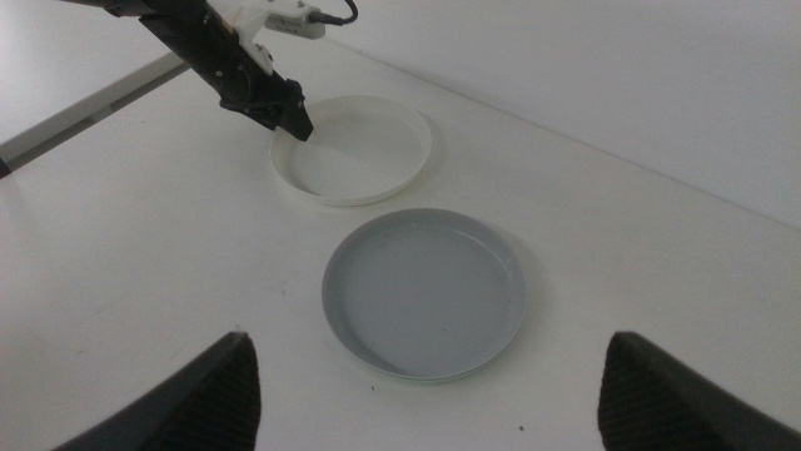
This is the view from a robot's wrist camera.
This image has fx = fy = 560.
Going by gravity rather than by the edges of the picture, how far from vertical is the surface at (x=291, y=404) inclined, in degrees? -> 90
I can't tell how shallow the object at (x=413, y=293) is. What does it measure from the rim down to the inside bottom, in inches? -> 0.4
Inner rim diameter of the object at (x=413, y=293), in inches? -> 7.0
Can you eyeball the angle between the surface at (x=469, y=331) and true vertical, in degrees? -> 89
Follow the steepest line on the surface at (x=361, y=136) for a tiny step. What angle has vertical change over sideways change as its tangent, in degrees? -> 0
